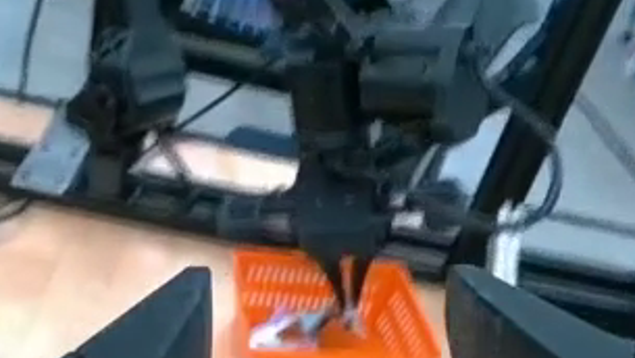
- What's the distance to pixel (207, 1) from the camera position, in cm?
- Close to 90.7cm.
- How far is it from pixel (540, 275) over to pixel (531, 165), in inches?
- Straight line: 6.0in.
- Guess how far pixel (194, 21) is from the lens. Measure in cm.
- Its depth is about 88.0cm.
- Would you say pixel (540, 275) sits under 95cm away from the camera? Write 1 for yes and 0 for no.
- 1
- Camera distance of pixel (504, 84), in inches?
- Close to 23.3in.
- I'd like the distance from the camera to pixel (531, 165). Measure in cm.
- Pixel (531, 165) sits about 62.0cm away.
